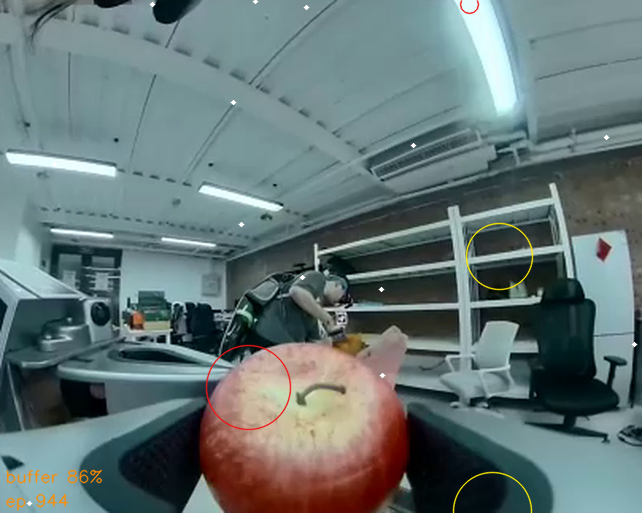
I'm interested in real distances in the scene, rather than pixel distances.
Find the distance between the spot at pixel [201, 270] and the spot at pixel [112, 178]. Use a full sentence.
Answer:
The spot at pixel [201, 270] and the spot at pixel [112, 178] sit about 3.14 m from each other.
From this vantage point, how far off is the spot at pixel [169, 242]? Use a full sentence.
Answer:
The spot at pixel [169, 242] lies at roughly 4.53 m from the camera.
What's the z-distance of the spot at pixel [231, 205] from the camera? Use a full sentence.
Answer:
The depth at the spot at pixel [231, 205] is 3.69 m.
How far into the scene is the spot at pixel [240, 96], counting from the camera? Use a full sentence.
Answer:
The spot at pixel [240, 96] lies at roughly 1.58 m from the camera.
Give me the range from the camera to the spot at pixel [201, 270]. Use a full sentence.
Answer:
The estimated depth of the spot at pixel [201, 270] from the camera is 5.22 m.
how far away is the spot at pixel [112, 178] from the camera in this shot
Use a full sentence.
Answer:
The distance from the camera to the spot at pixel [112, 178] is 2.40 m.
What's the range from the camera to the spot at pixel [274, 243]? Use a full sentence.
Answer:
The camera sees the spot at pixel [274, 243] at a depth of 4.93 m.
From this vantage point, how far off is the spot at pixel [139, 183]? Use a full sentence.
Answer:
The distance between the camera and the spot at pixel [139, 183] comes out to 2.64 m.
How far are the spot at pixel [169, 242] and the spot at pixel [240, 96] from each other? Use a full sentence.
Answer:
From the spot at pixel [169, 242] to the spot at pixel [240, 96] it is 4.03 m.
